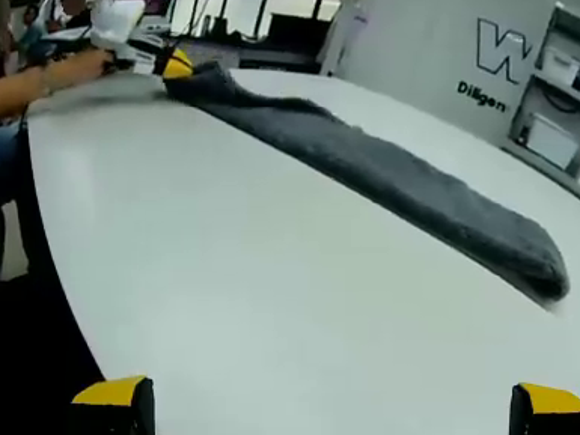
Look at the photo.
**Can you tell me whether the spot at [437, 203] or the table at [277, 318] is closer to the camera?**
the table at [277, 318]

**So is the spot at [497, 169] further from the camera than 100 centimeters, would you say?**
no

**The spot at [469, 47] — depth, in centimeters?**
212.7 centimeters

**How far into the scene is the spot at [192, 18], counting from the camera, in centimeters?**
509.4 centimeters

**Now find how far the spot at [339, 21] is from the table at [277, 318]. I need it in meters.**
2.880 meters

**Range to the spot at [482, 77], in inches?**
84.5 inches

